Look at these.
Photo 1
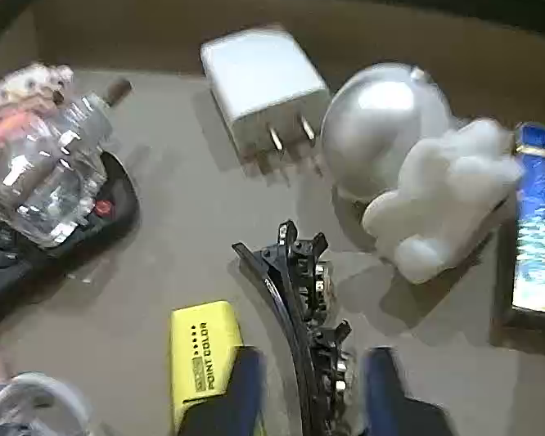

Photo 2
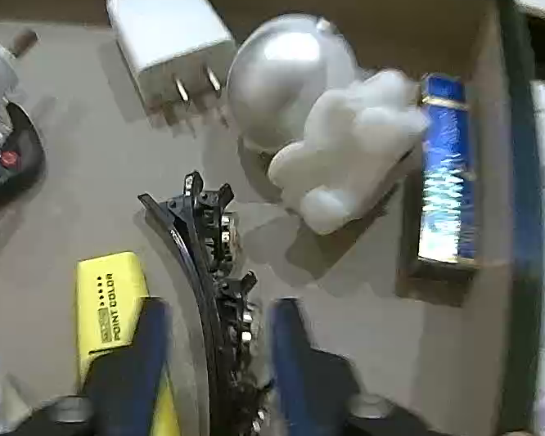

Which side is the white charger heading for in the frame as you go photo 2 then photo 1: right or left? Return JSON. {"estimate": "right"}
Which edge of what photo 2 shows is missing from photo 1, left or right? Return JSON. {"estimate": "right"}
